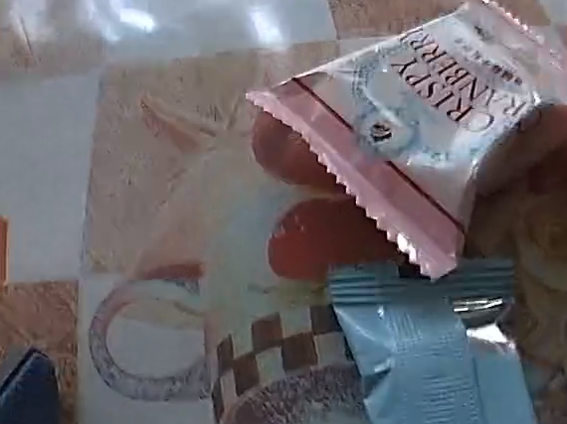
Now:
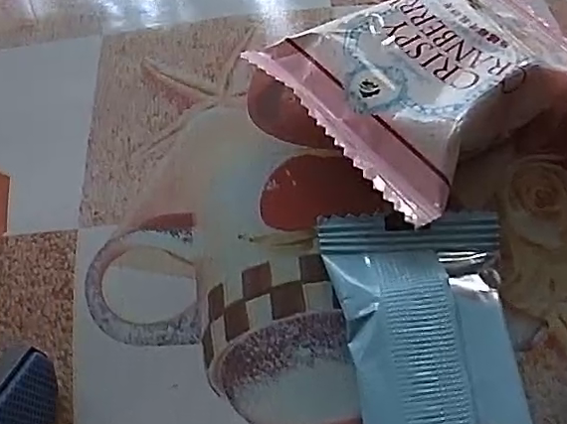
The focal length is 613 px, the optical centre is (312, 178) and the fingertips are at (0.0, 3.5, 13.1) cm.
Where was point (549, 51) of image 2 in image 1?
[562, 85]
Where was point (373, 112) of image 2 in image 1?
[385, 158]
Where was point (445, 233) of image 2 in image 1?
[460, 282]
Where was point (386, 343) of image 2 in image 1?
[402, 399]
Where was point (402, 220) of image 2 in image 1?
[417, 272]
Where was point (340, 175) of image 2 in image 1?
[351, 220]
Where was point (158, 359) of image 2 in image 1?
[166, 414]
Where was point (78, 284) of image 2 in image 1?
[81, 336]
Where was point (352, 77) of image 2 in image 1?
[362, 120]
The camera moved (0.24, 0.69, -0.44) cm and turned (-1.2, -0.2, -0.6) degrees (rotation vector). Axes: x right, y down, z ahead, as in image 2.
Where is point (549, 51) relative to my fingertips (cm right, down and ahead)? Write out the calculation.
Match in image 1: (562, 85)
Lens distortion: too large to triangulate
Estimated depth ≈ 13.7 cm
Right of the camera ≈ 5.7 cm
Down from the camera ≈ -3.1 cm
From the fingertips = (right, down, depth) − fingertips = (5.7, -3.1, 13.7) − (0.0, 3.5, 13.1) = (5.7, -6.6, 0.6) cm
Between the fingers? no
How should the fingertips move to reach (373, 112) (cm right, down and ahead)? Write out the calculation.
Match in image 1: (385, 158)
Lens distortion: small
Corrected for the turn = (385, 158) rotated by (1.2, 0.2, 0.6) degrees = (388, 146)
Shift in y = 146 − 112 = 34 px
Pixels from centre = 146 − 178 = -32 px
Depth = (focal length × move down − pixels from centre × move ahead) ÷ shift = (613 × 0.69 − (-32) × (-0.44)) ÷ 34 = (422.97 − 14.08) ÷ 34 = 408.89 ÷ 34 = 12.0 cm
Right of the camera = (x − centre x) × depth ÷ focal length = (373 − 312) × 12.0 ÷ 613 = 1.2 cm
Down from the camera = (y − centre y) × depth ÷ focal length = (112 − 178) × 12.0 ÷ 613 = -1.3 cm
From the fingertips = (right, down, depth) − fingertips = (1.2, -1.3, 12.0) − (0.0, 3.5, 13.1) = (1.2, -4.8, -1.1) cm
Between the fingers? no
